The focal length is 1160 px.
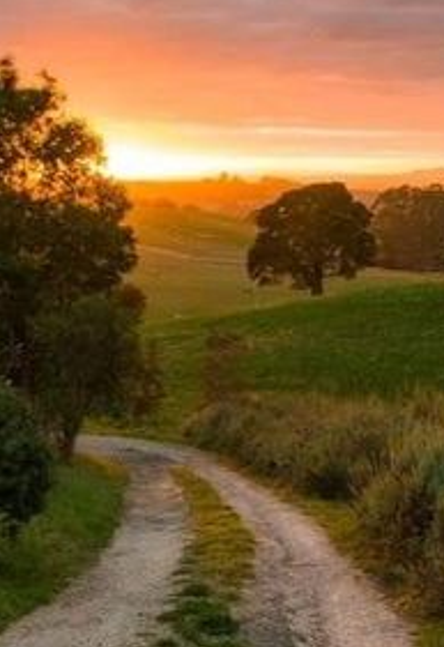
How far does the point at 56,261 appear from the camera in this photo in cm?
4190

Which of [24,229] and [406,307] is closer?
[24,229]

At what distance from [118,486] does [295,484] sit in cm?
537

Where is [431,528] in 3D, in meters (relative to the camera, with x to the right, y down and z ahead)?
(3.46, 3.39, 19.08)

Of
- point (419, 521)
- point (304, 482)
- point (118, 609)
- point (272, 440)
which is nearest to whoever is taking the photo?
point (118, 609)

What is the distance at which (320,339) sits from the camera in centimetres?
7125

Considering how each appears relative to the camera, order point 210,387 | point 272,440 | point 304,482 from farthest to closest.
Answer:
1. point 210,387
2. point 272,440
3. point 304,482

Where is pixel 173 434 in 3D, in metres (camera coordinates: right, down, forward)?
(-2.31, 5.28, 54.89)

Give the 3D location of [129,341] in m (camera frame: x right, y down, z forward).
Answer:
(-3.18, 0.65, 39.82)

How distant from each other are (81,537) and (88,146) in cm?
2178

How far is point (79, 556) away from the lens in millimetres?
22013

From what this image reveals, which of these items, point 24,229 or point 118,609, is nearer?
point 118,609

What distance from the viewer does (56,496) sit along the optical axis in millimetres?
27633

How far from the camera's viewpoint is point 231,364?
57.4 metres

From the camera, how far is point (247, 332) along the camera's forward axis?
76.2 meters

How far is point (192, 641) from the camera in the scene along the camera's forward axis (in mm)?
14560

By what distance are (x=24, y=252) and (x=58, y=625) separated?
26927mm

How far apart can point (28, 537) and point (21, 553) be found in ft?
5.81

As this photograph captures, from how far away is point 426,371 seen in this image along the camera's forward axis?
6236cm

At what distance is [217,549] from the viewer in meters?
22.8

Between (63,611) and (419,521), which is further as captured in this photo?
(419,521)

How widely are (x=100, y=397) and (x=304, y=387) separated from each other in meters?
21.4

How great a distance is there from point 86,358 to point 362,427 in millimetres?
9780
